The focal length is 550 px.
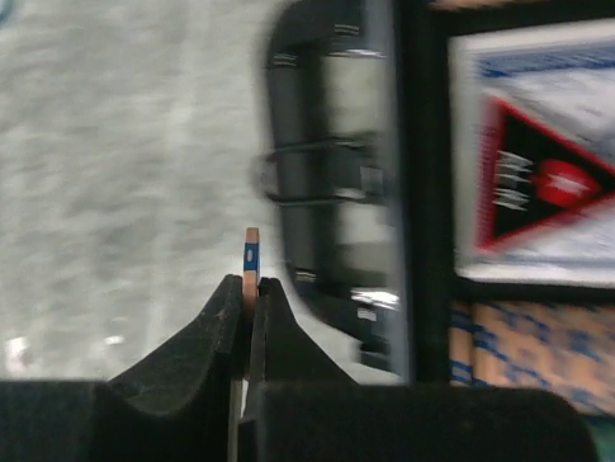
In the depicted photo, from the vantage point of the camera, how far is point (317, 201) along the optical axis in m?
0.235

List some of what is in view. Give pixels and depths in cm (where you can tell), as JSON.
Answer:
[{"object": "card deck", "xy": [564, 156], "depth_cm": 19.2}, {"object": "thin chip", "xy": [251, 255]}]

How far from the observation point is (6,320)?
0.343 m

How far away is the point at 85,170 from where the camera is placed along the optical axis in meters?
0.292

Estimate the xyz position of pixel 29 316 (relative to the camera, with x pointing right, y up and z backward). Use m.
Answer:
(-0.175, -0.054, -0.337)

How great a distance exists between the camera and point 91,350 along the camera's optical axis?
0.329 metres

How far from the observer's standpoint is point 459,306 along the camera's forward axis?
219 millimetres

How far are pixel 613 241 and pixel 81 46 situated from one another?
0.254m

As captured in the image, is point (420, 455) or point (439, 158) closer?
point (420, 455)

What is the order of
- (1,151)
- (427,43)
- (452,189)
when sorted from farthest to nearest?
(1,151) > (452,189) > (427,43)

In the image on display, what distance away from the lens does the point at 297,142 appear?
231mm

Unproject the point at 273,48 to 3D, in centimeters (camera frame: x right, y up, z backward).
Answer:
(-1.4, 7.5, -22.4)

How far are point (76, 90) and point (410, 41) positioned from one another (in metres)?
0.181

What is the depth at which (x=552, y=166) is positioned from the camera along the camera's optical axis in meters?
0.194

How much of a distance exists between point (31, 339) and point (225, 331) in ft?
0.974

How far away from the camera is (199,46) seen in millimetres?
253

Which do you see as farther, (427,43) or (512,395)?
(427,43)

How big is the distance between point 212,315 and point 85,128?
0.214 metres
